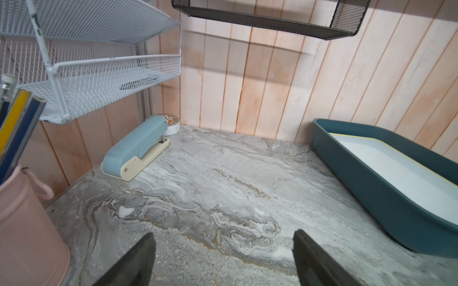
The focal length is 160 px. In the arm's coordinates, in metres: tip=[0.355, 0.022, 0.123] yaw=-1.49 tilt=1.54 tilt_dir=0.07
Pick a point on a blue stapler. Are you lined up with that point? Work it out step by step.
Blue stapler: pixel (136, 148)
Going straight down, the gripper lands: below the image
Error right in the image ≈ -0.150 m
Error up in the image ≈ 0.190 m
Image right, in the arm's axes = (cos(yaw), sin(yaw)) = (cos(-1.49), sin(-1.49)) = (0.081, -0.997)
Image up, in the arm's axes = (-sin(yaw), cos(yaw)) = (0.997, 0.081)
Move = error right × image right + error up × image up = -0.150 × (0.081, -0.997) + 0.190 × (0.997, 0.081) = (0.177, 0.165) m
New position = tip + move = (0.355, 0.022) + (0.177, 0.165) = (0.532, 0.187) m
Length of the move = √(0.177² + 0.165²) = 0.242 m
Lined up (within 0.02 m)? 0.242 ≥ 0.02, so no
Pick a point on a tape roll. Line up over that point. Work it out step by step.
Tape roll: pixel (172, 124)
Going straight down, the gripper lands: below the image
Error right in the image ≈ -0.133 m
Error up in the image ≈ 0.353 m
Image right, in the arm's axes = (cos(yaw), sin(yaw)) = (cos(-1.49), sin(-1.49)) = (0.081, -0.997)
Image up, in the arm's axes = (-sin(yaw), cos(yaw)) = (0.997, 0.081)
Move = error right × image right + error up × image up = -0.133 × (0.081, -0.997) + 0.353 × (0.997, 0.081) = (0.341, 0.161) m
New position = tip + move = (0.355, 0.022) + (0.341, 0.161) = (0.696, 0.183) m
Length of the move = √(0.341² + 0.161²) = 0.377 m
Lined up already (within 0.02 m)? 0.377 ≥ 0.02, so no
